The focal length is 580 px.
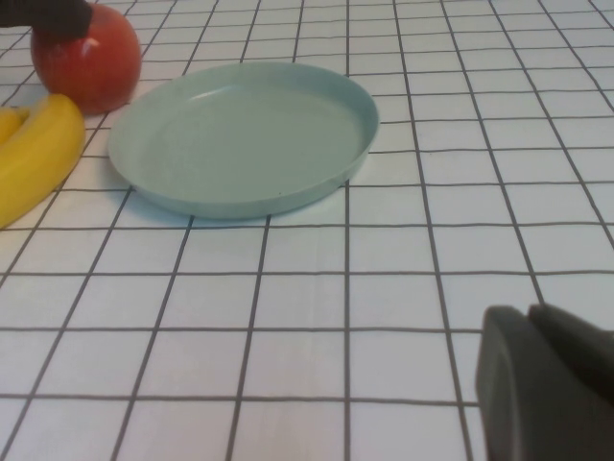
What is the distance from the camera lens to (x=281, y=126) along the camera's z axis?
43.0cm

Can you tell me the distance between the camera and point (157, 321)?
0.973 ft

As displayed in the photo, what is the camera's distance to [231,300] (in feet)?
0.999

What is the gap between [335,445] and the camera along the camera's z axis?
240 millimetres

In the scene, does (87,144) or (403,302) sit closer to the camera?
(403,302)

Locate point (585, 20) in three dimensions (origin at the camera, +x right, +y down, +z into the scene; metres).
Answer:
(0.264, -0.209, 0.552)

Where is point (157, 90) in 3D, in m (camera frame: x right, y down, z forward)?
(-0.113, -0.116, 0.447)

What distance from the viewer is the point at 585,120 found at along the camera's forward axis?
1.376ft

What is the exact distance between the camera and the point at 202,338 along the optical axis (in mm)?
286

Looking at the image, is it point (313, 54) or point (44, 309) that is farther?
point (313, 54)

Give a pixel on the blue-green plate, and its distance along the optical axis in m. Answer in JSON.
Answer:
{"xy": [240, 134], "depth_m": 0.425}

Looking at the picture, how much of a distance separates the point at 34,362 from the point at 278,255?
13.4 centimetres

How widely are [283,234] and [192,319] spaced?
77 mm

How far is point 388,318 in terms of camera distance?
0.949ft

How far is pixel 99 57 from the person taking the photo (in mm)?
425

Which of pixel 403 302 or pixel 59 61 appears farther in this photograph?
pixel 59 61

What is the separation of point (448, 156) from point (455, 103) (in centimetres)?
7.4

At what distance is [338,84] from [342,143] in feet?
0.211
